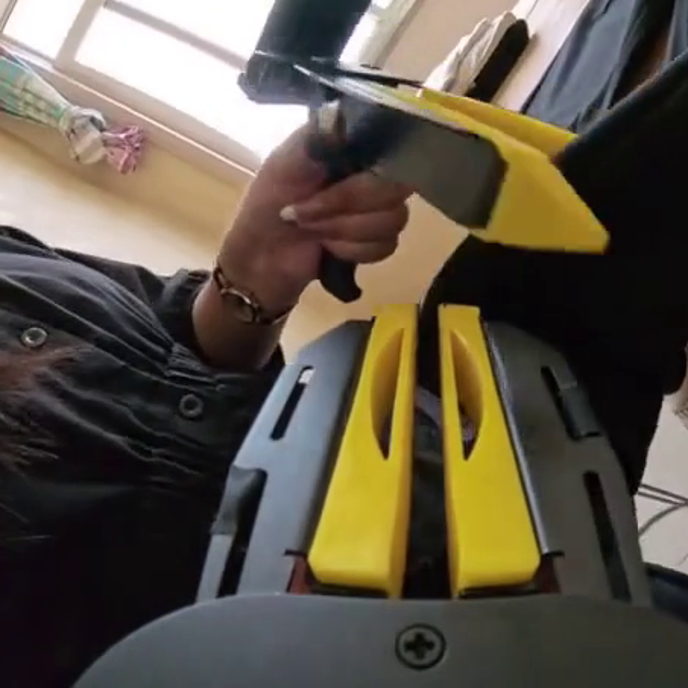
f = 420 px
How far does the camera sit from the surface at (669,533)? about 0.66 m
As seen in the photo, which lies farther from the camera: the surface at (236,12) or the surface at (685,474)? the surface at (236,12)
Depth to the surface at (146,163), please. about 1.66 m
Compute the depth of the surface at (196,56) in camera coordinates. about 1.63 m
Could you estimate how far the surface at (135,113) is from the camera? about 1.57 m
Work out how far the surface at (73,187) is from the camera's viewpoint. about 1.48 m
